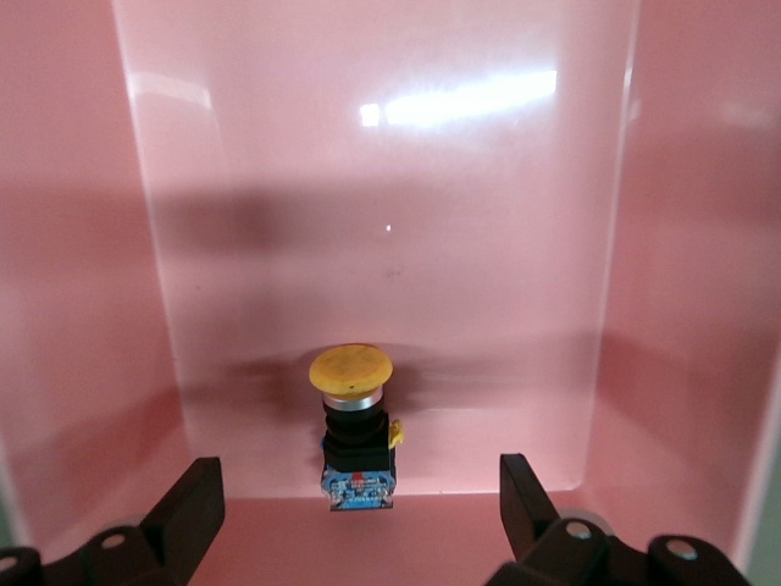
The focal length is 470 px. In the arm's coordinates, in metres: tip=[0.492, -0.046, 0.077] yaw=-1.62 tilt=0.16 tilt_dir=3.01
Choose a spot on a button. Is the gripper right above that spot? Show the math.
Button: at (353, 427)
Where the gripper would land: (369, 396)
Error right in the picture ≈ -0.008 m
Error up in the picture ≈ -0.016 m
Picture right, in the arm's axes = (cos(yaw), sin(yaw)) = (cos(-1.62), sin(-1.62)) = (-0.049, -0.999)
Picture up, in the arm's axes = (-sin(yaw), cos(yaw)) = (0.999, -0.049)
Move = error right × picture right + error up × picture up = -0.008 × (-0.049, -0.999) + (-0.016) × (0.999, -0.049) = (-0.016, 0.009) m
New position = tip + move = (0.492, -0.046) + (-0.016, 0.009) = (0.476, -0.037) m
Length of the move = √((-0.016)² + 0.009²) = 0.018 m
Lined up (within 0.02 m)? 0.018 < 0.02, so yes
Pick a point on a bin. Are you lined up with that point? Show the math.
Bin: at (75, 305)
Where the gripper would land: (369, 396)
Error right in the picture ≈ -0.110 m
Error up in the picture ≈ 0.051 m
Picture right, in the arm's axes = (cos(yaw), sin(yaw)) = (cos(-1.62), sin(-1.62)) = (-0.049, -0.999)
Picture up, in the arm's axes = (-sin(yaw), cos(yaw)) = (0.999, -0.049)
Move = error right × picture right + error up × picture up = -0.110 × (-0.049, -0.999) + 0.051 × (0.999, -0.049) = (0.056, 0.107) m
New position = tip + move = (0.492, -0.046) + (0.056, 0.107) = (0.548, 0.061) m
Length of the move = √(0.056² + 0.107²) = 0.121 m
Lined up (within 0.02 m)? 0.121 ≥ 0.02, so no
